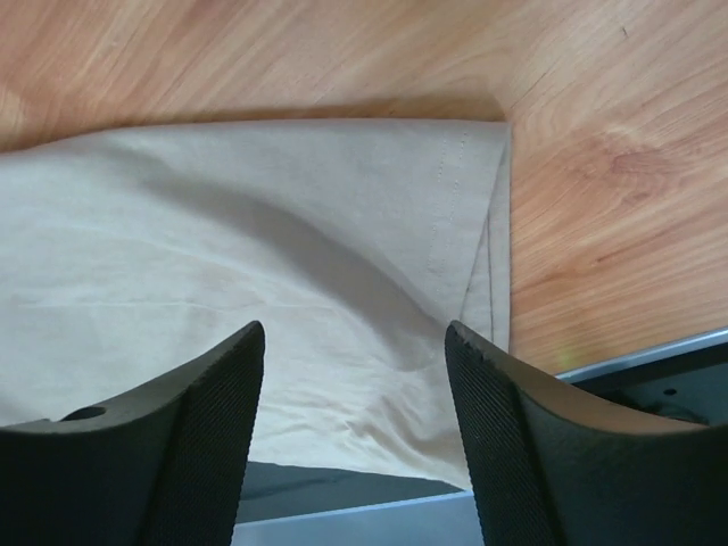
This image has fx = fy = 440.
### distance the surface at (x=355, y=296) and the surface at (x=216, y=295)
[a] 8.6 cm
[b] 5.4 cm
a

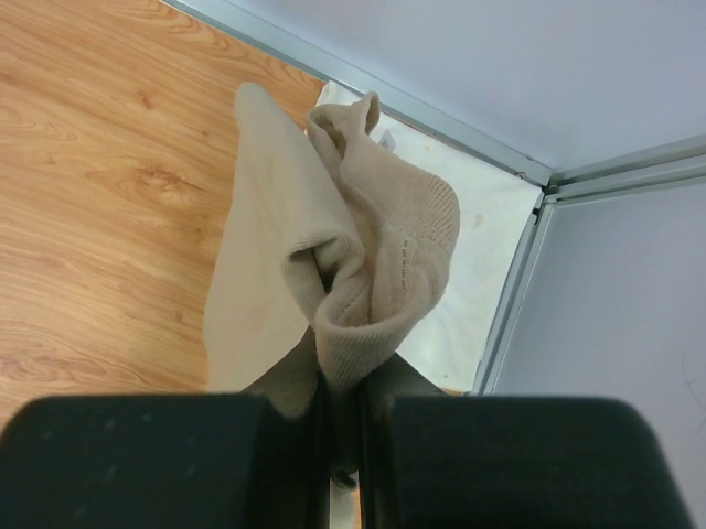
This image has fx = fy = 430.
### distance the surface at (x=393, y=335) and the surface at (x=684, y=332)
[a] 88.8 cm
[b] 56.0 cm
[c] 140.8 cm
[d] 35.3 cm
d

